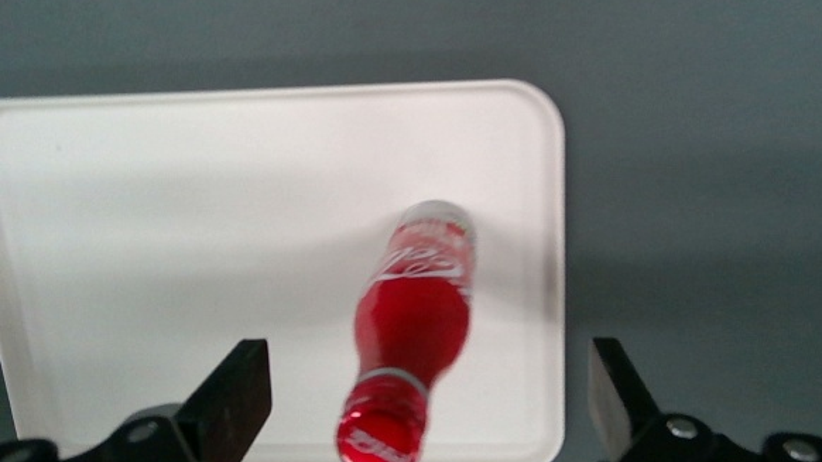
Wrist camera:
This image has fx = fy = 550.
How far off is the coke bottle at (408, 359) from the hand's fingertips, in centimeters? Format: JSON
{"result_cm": 2.2}

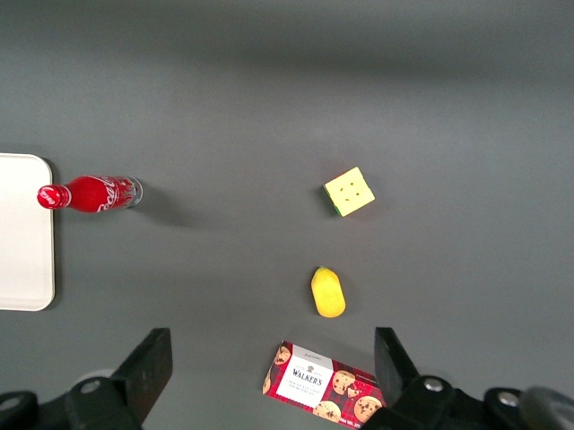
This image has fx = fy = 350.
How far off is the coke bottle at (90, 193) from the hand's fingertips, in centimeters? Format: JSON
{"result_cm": 35.0}

